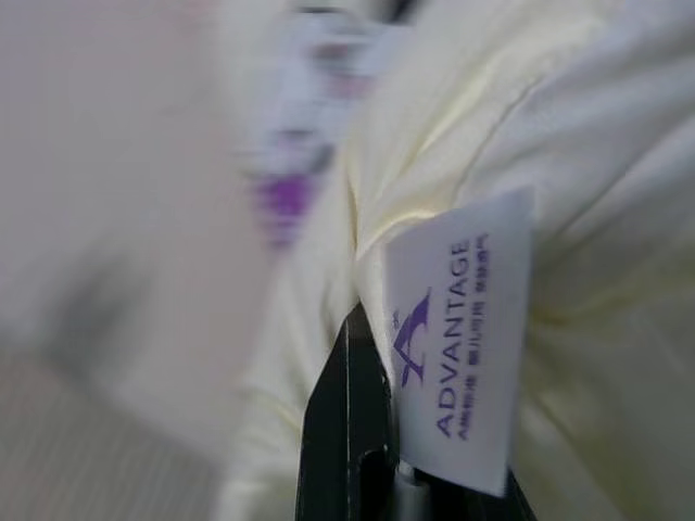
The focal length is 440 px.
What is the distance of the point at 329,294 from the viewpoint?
0.431ft

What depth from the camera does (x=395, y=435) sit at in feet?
0.230

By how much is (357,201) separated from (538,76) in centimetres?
5.6

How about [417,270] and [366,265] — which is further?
[366,265]

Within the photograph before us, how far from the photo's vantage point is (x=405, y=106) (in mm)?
113

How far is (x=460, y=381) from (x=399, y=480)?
1.9 centimetres

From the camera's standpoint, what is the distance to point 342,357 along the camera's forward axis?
0.267 ft

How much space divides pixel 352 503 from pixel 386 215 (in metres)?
0.054

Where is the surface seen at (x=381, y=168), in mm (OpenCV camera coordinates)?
(9, -22, 114)

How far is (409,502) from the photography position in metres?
0.066

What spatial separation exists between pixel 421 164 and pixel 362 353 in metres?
0.042

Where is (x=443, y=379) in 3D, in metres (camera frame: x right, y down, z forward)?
(0.014, 0.018, 0.065)

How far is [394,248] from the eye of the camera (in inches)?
3.11

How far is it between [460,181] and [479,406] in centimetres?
4.4

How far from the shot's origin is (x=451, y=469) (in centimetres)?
6.4

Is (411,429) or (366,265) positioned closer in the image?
(411,429)

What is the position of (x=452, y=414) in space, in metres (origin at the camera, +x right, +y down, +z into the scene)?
(0.015, 0.023, 0.064)

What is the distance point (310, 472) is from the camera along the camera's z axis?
66 mm

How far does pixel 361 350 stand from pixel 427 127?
0.055 metres

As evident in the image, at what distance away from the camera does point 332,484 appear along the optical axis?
0.064 metres
